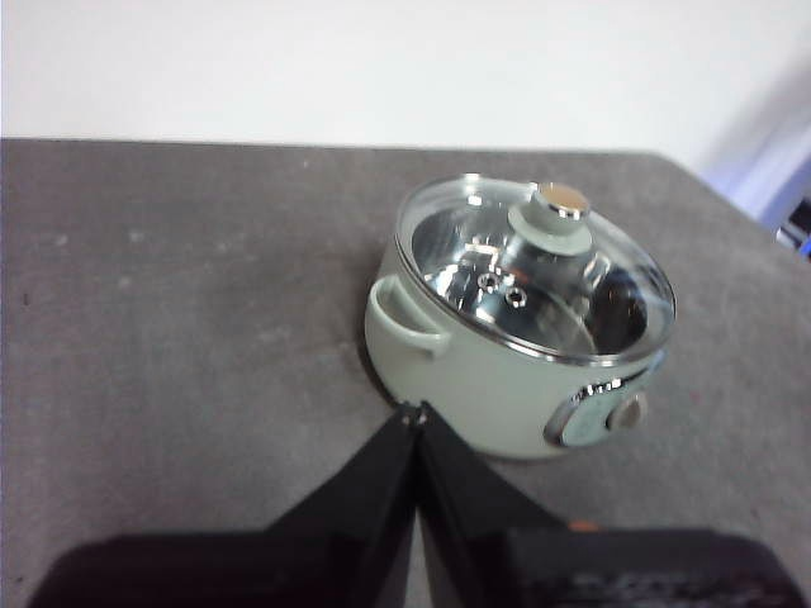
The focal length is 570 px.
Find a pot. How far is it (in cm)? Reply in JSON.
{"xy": [553, 370], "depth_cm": 38.7}
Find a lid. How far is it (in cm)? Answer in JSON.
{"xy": [491, 269], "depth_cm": 55.9}
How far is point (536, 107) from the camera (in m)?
0.932
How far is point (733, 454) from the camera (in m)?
0.552
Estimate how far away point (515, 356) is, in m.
0.384
